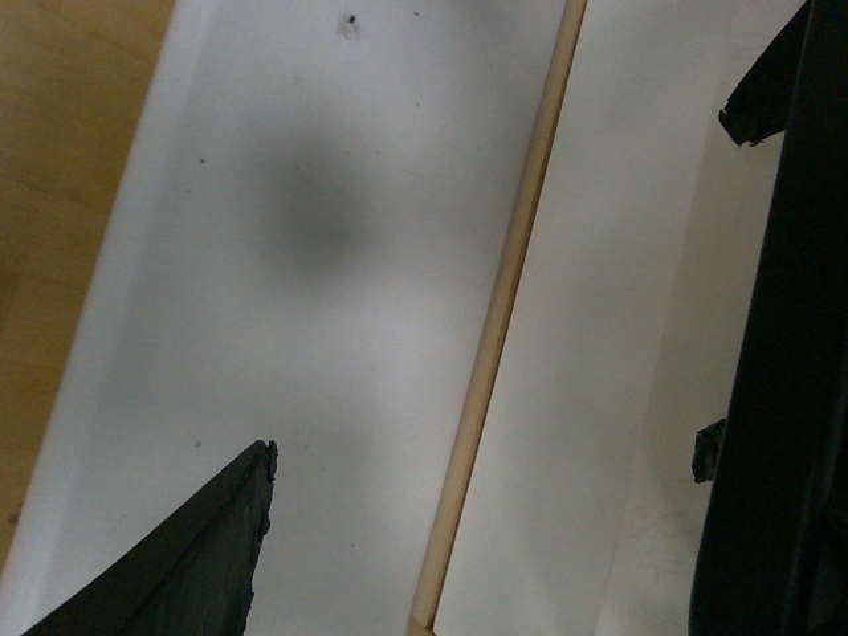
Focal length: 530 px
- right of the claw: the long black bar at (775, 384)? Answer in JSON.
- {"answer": true}
